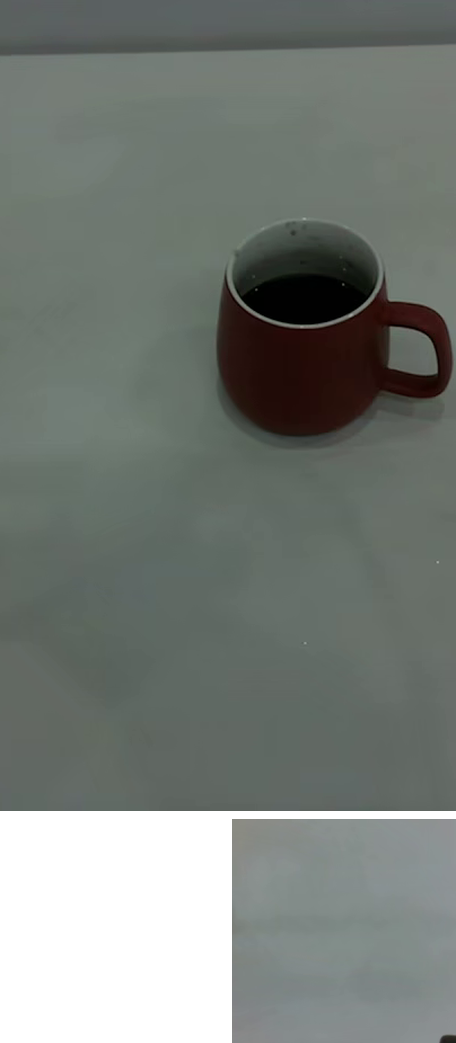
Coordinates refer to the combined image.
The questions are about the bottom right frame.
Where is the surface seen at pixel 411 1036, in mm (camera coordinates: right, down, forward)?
(75, 118, 483)

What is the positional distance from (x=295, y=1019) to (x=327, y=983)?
5.8 cm

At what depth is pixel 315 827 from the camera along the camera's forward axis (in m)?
0.65

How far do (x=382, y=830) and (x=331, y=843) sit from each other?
8.0 cm

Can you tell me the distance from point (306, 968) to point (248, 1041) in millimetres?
111

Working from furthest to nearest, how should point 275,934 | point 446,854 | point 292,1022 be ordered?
point 446,854, point 275,934, point 292,1022

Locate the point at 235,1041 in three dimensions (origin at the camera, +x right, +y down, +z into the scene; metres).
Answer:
(-0.122, 0.124, 0.476)

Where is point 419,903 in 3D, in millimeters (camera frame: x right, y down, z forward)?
(100, -37, 581)

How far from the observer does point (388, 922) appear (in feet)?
1.85

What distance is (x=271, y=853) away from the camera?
2.051ft

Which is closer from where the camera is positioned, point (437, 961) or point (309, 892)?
point (437, 961)

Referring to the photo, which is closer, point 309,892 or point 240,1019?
point 240,1019

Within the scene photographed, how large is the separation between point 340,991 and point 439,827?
0.30m

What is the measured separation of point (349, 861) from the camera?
0.62 metres

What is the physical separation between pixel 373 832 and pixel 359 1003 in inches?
10.79

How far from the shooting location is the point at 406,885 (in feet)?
1.96

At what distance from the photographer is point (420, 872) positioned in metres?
0.61

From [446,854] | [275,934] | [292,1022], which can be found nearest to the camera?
[292,1022]

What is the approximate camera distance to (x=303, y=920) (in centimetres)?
56.4

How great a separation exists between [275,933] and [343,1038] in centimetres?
16.3

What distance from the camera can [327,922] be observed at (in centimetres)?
56.2

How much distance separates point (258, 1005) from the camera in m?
0.50

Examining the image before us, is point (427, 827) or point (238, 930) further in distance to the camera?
point (427, 827)
